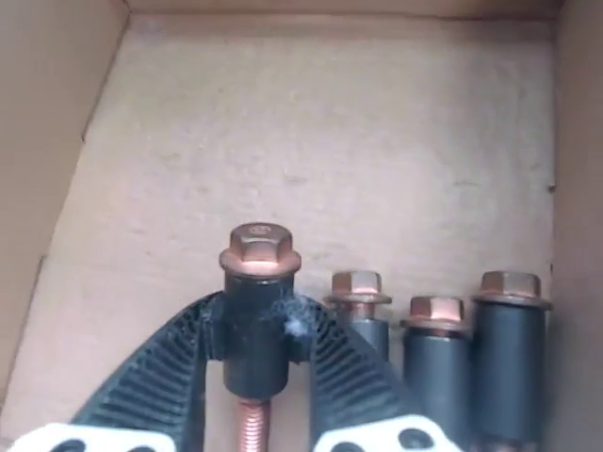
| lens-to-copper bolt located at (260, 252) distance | 107 mm |
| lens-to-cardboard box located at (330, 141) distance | 172 mm |
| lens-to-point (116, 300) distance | 170 mm |
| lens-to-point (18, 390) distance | 163 mm |
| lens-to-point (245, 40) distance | 194 mm |
